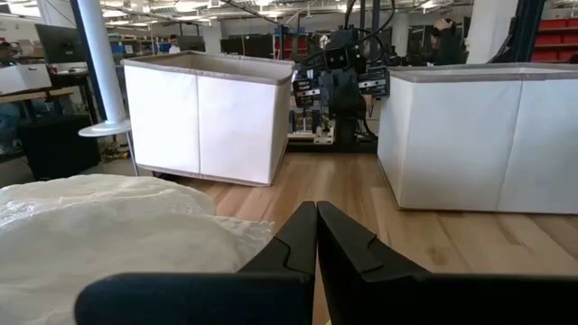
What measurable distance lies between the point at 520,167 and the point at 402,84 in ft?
0.663

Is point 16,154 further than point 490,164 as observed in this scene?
Yes

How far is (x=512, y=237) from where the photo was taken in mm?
390

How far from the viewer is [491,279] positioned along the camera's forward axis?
0.035 m

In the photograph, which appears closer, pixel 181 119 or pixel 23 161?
pixel 181 119

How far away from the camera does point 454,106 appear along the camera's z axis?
38.9cm

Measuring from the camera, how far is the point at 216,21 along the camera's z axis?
4.801 m

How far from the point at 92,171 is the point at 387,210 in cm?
363.0

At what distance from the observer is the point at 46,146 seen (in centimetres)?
285.7

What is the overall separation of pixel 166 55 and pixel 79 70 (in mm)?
4051

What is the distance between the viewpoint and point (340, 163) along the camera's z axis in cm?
68.3

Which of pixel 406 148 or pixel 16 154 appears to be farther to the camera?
pixel 16 154

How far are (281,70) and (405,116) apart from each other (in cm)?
41.1

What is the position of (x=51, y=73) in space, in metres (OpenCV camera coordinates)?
(-2.801, -1.071, 3.384)

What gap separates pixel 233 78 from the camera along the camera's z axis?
19.43 inches

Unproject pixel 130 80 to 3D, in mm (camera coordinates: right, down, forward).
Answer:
(-293, -154, 529)

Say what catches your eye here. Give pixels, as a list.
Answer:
- white garment [109, 225]

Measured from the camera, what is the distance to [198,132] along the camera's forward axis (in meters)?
0.549
